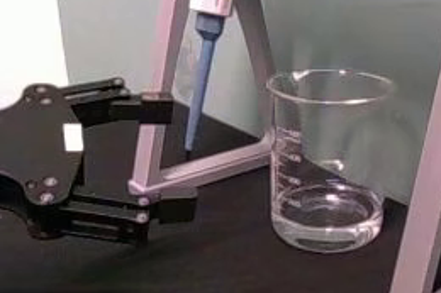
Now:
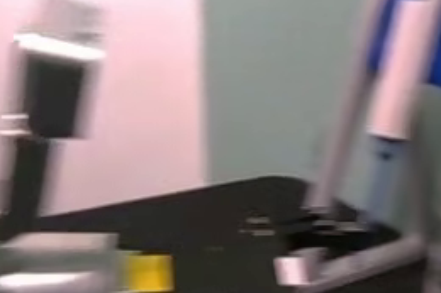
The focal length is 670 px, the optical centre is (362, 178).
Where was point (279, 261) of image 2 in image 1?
[63, 129]
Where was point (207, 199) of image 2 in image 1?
hidden
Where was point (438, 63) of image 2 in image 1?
out of view
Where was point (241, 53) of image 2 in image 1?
out of view
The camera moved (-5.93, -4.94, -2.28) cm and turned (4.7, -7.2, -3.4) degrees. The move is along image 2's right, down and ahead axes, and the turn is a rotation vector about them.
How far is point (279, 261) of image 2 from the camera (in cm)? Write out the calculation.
Match in image 1: (63, 129)
Lens distortion: small
With the camera's turn undone = (63, 129) rotated by (-4.7, 7.2, 3.4) degrees = (162, 171)
Shift in x = 162 − 279 = -117 px
Pixels from centre = 162 − 362 = -200 px
Depth = (focal length × move right − pixels from centre × move ahead) / shift = (670 × (-5.93) − (-200) × (-2.28)) / (-117) = (-3973.1 − 456) / (-117) = -4429.1 / (-117) = 37.9 cm
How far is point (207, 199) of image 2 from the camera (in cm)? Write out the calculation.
Match in image 1: hidden, so can't triangulate
Estimated depth ≈ 77.0 cm
